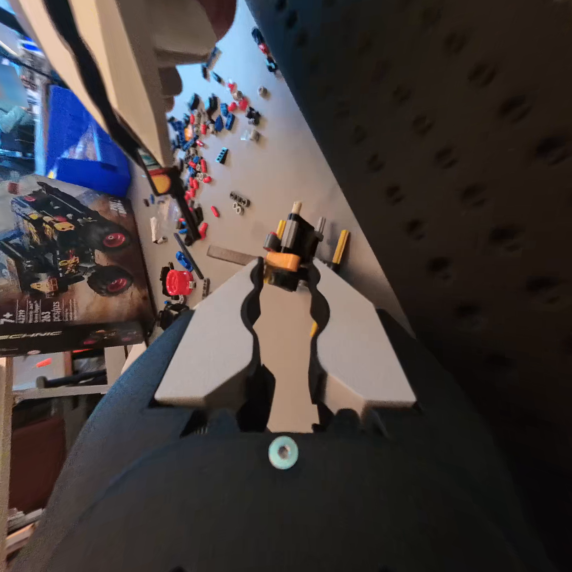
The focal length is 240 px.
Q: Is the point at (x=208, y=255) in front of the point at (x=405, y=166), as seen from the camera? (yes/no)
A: No.
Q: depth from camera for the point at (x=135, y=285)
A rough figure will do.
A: 37 cm.
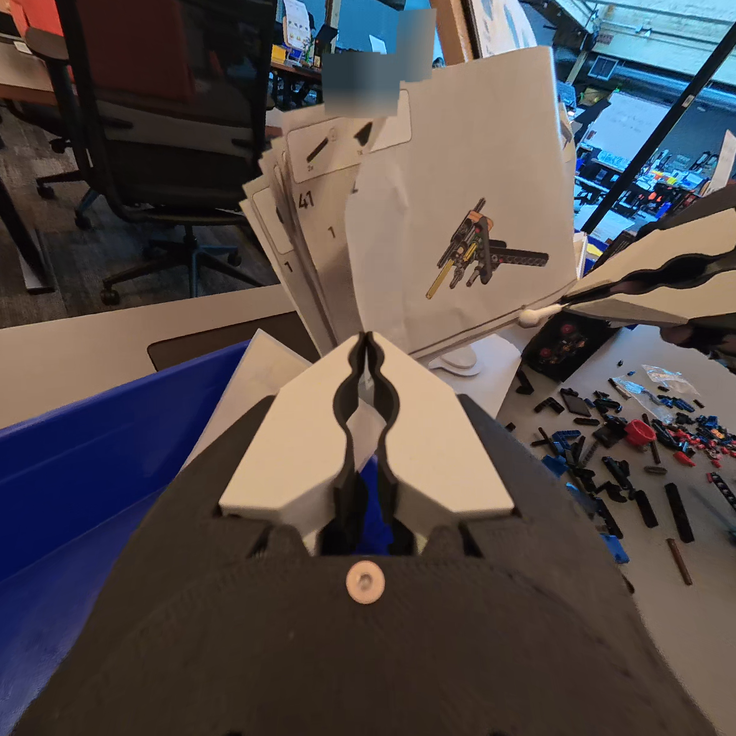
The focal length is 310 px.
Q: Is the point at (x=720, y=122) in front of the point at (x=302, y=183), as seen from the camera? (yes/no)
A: No.
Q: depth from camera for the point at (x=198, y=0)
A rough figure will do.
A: 70 cm.
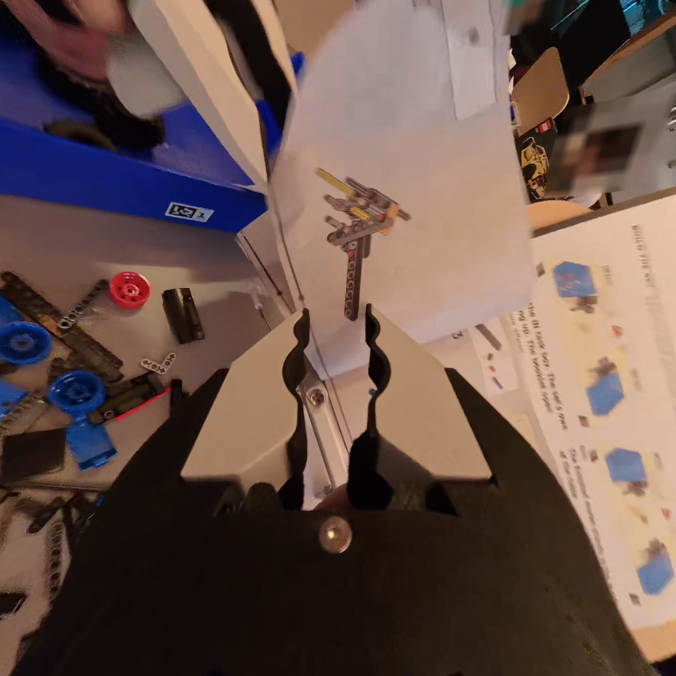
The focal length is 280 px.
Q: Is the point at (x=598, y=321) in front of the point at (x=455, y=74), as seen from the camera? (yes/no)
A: No.
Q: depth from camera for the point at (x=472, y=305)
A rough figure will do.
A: 15 cm.
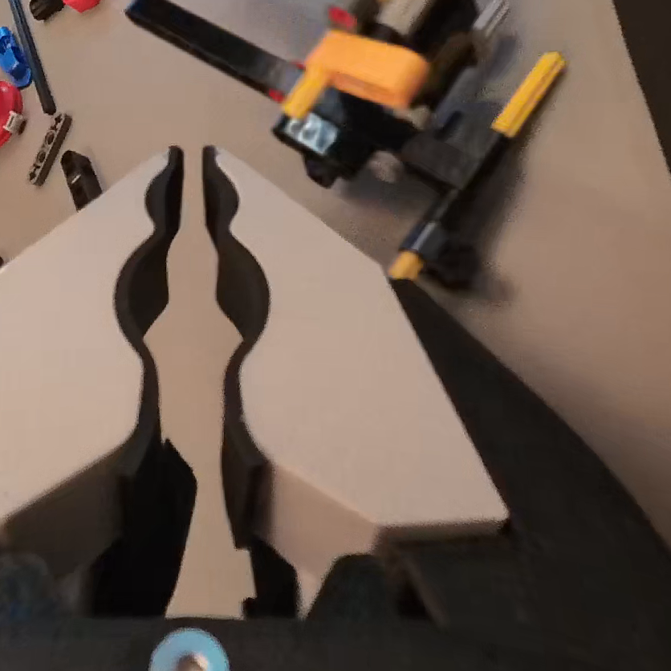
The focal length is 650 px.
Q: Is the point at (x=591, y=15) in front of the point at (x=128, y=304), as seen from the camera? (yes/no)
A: No.
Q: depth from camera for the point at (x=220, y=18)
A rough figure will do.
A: 20 cm.
